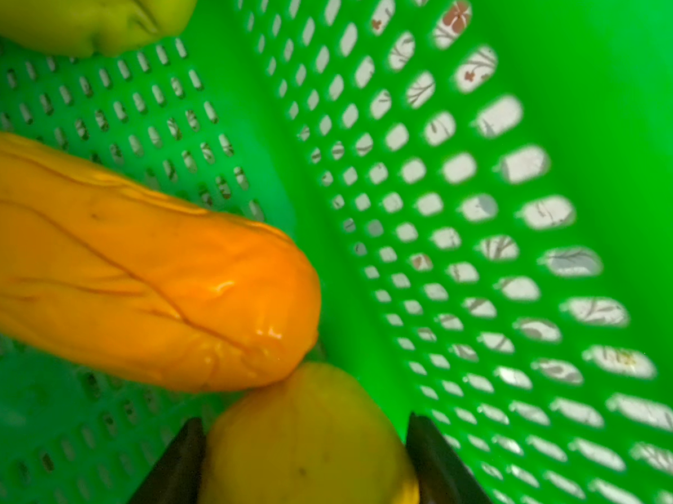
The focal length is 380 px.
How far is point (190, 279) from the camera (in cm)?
8.4
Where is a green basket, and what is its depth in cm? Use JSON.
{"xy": [570, 235], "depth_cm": 5.2}
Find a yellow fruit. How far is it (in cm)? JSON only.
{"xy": [307, 484], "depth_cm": 7.3}
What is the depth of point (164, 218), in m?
0.088
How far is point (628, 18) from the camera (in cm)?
4.2
